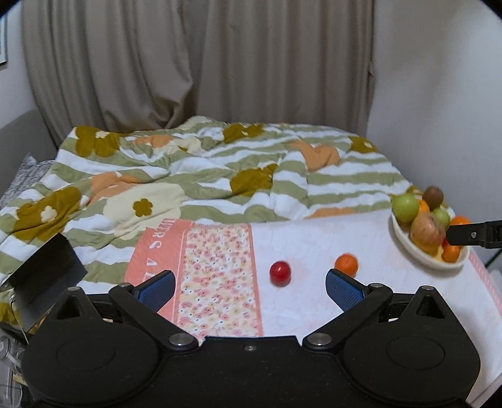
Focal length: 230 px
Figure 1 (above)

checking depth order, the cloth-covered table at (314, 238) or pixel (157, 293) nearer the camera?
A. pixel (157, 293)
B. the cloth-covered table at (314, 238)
A
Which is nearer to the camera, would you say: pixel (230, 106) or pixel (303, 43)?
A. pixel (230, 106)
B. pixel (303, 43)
B
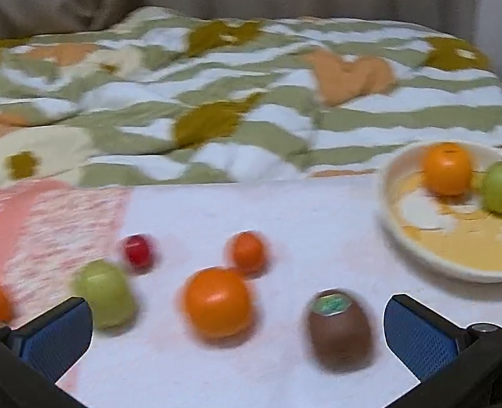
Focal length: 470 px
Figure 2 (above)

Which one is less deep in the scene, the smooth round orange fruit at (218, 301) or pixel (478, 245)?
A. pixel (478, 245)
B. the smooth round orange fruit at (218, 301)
B
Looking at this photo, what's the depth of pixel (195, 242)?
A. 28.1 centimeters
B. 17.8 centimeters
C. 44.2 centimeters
C
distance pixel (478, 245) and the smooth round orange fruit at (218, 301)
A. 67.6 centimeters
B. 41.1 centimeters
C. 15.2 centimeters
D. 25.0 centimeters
D
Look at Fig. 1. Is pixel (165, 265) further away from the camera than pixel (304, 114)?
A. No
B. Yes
A
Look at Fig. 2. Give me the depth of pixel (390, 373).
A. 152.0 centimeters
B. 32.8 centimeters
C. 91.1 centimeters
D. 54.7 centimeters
B
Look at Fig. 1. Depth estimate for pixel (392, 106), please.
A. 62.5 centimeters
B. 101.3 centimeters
B
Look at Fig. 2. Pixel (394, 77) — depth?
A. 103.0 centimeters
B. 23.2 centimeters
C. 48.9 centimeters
A
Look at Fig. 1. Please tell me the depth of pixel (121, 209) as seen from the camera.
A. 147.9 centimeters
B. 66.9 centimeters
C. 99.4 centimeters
B
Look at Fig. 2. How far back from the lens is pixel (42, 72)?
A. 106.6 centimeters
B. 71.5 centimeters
A
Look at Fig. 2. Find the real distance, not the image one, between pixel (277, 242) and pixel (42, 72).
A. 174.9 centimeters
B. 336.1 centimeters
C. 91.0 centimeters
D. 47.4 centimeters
C
